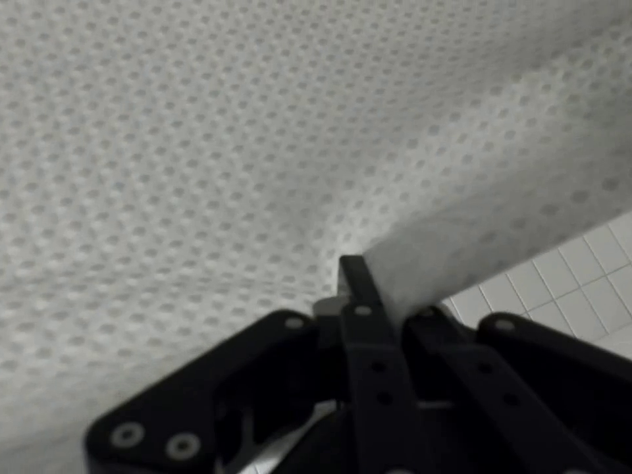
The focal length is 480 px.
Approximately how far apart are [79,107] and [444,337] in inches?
7.60

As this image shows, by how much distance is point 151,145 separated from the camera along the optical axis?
8.51 inches

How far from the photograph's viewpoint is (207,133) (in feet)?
0.729

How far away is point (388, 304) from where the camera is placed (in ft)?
0.451

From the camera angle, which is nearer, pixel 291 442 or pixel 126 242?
pixel 291 442

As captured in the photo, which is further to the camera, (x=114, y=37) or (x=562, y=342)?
(x=114, y=37)

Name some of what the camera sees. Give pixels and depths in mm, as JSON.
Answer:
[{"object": "dotted fabric", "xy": [87, 165], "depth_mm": 207}]

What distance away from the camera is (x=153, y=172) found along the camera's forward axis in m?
0.211

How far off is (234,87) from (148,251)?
0.297ft

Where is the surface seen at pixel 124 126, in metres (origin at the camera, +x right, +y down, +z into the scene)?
(-0.089, -0.051, 0.218)

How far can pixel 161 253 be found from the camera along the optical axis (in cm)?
19.9

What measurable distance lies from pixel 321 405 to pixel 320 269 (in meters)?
0.081

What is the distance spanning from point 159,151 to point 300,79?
0.250 ft

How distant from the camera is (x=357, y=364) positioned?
0.320ft

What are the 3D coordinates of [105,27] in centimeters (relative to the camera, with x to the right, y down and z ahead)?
(-10.4, -10.4, 23.2)

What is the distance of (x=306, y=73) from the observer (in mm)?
235

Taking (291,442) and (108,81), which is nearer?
(291,442)

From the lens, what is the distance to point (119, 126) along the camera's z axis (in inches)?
8.58
